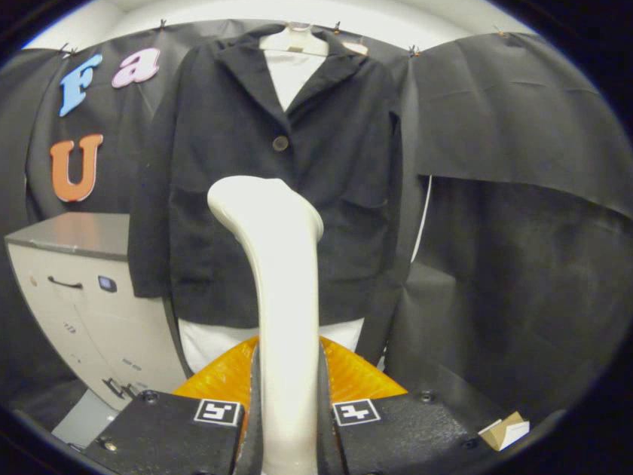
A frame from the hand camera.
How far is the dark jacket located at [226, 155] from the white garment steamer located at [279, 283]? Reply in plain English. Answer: Going straight from the dark jacket located at [226, 155] to the white garment steamer located at [279, 283] covers 27.7 cm.
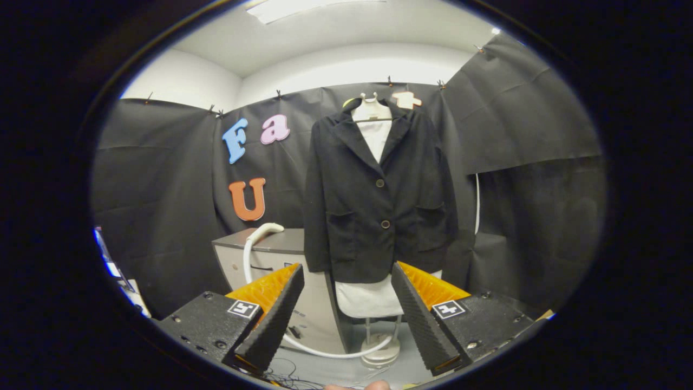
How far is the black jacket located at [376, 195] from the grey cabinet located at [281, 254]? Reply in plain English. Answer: Going straight from the black jacket located at [376, 195] to the grey cabinet located at [281, 254] covers 37.4 cm.
